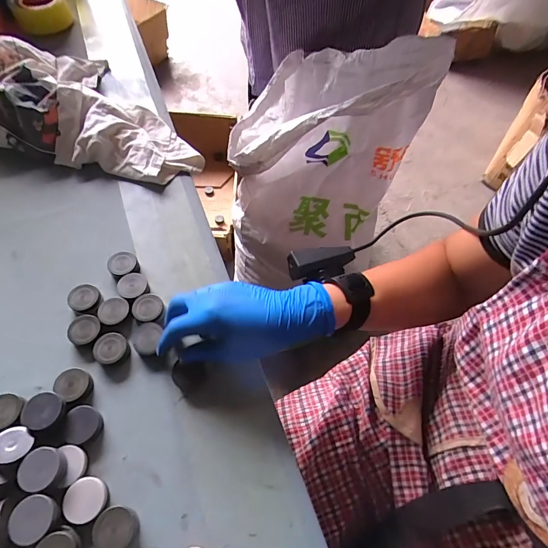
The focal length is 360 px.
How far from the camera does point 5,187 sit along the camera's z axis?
0.516 m

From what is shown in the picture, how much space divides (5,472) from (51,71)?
0.589 metres

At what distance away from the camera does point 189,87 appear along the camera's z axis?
226.5cm

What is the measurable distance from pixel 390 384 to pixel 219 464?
8.17 inches

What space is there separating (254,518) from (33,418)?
21.5 centimetres

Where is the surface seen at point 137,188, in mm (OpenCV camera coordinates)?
(-194, -121, 514)

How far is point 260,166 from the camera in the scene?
0.664 metres

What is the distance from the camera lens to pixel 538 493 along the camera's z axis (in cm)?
23.1

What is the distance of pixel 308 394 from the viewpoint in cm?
46.2

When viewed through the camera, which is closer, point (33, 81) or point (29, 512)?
point (29, 512)

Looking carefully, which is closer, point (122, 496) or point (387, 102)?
point (122, 496)

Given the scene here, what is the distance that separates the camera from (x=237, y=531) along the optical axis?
0.307 m

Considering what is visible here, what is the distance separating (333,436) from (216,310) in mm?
185

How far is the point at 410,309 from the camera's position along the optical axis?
37.8 cm

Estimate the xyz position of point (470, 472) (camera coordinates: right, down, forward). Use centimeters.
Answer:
(18.0, 18.1, 33.2)

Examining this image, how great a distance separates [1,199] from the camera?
1.643 feet

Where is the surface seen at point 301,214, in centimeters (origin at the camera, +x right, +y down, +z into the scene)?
(5.9, -12.5, 76.8)

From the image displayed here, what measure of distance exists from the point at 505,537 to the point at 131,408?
34.6 centimetres

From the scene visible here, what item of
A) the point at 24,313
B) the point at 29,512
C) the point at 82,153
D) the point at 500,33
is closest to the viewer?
the point at 29,512

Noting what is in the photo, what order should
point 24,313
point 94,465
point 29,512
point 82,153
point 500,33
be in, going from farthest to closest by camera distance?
point 500,33
point 82,153
point 24,313
point 94,465
point 29,512

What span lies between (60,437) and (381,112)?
0.593 meters

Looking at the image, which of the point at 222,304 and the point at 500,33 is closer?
the point at 222,304

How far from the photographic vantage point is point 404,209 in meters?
1.454
